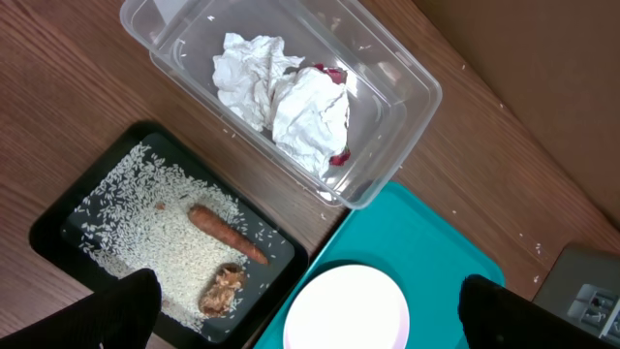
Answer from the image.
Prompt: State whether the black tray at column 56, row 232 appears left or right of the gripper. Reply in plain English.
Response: Should be left.

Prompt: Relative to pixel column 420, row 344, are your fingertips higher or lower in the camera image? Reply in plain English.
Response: The fingertips are higher in the camera image.

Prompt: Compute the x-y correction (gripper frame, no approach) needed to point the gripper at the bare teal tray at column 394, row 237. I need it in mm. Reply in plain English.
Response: Aligning the claw with the bare teal tray at column 394, row 237 in the gripper frame takes 125 millimeters to the right and 221 millimeters down.

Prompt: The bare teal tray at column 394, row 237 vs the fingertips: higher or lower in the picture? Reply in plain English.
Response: The bare teal tray at column 394, row 237 is higher in the picture.

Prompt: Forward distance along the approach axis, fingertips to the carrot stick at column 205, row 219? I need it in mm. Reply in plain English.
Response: About 250 millimeters.

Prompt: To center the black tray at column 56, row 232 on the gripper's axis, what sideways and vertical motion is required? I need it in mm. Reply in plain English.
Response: To center the black tray at column 56, row 232 on the tool axis, the gripper moves 297 millimeters to the left and 147 millimeters down.

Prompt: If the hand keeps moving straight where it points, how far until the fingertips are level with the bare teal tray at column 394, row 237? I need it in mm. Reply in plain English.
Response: Close to 314 millimeters.

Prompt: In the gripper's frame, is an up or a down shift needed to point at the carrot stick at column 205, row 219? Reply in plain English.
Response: In the tool frame, the vertical direction toward the carrot stick at column 205, row 219 is down.

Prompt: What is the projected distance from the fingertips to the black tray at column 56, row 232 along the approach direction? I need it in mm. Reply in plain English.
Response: About 226 millimeters.

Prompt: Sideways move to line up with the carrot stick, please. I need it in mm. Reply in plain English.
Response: Roughly 129 millimeters to the left for the carrot stick.

